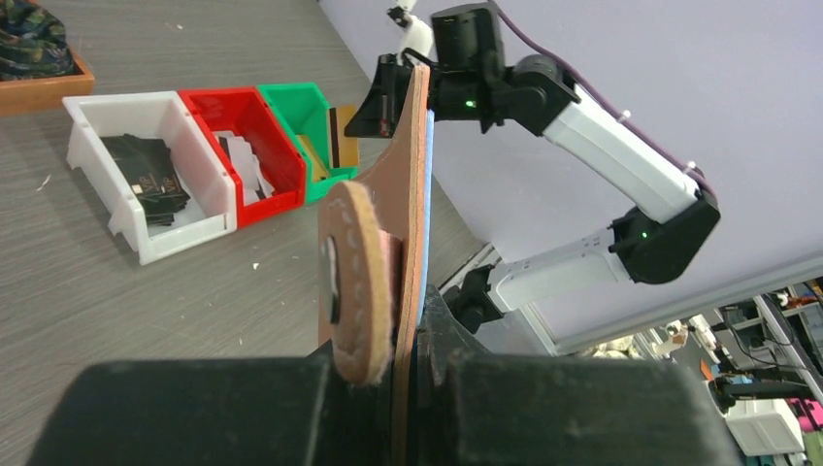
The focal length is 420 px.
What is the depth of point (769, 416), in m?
3.168
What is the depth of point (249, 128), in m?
0.628
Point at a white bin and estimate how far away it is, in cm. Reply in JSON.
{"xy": [147, 116], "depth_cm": 50.7}
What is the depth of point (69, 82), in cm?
46.5
